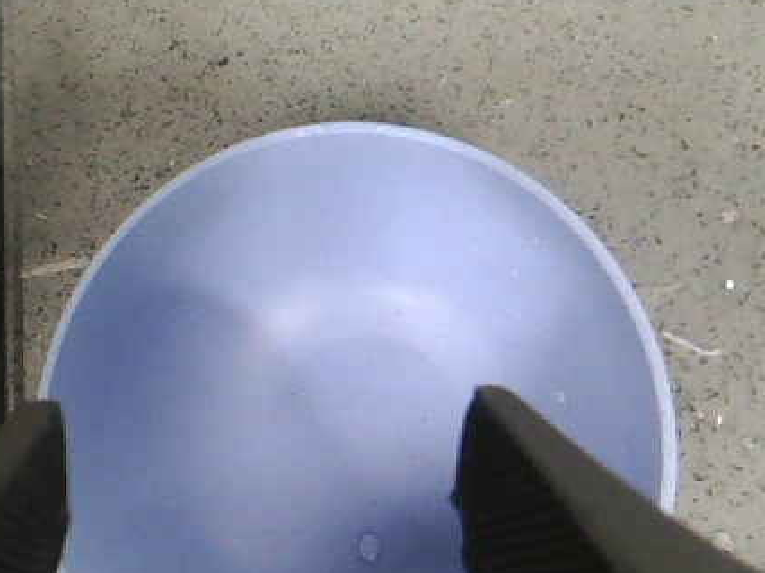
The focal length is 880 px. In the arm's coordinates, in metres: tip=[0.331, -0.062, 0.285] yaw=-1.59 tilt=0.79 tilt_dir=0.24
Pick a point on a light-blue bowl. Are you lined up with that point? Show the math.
Light-blue bowl: pixel (275, 345)
Spot straight below the gripper: (411, 523)
Offset right in the picture ≈ -0.038 m
Offset up in the picture ≈ 0.055 m
Picture right, in the arm's axes = (cos(yaw), sin(yaw)) = (cos(-1.59), sin(-1.59)) = (-0.019, -1.000)
Picture up, in the arm's axes = (-sin(yaw), cos(yaw)) = (1.000, -0.019)
Move = offset right · picture right + offset up · picture up = -0.038 · (-0.019, -1.000) + 0.055 · (1.000, -0.019) = (0.056, 0.037) m
Target = tip + move = (0.331, -0.062) + (0.056, 0.037) = (0.387, -0.025) m
Distance to move = √(0.056² + 0.037²) = 0.067 m
Lined up (within 0.02 m)? 0.067 ≥ 0.02, so no
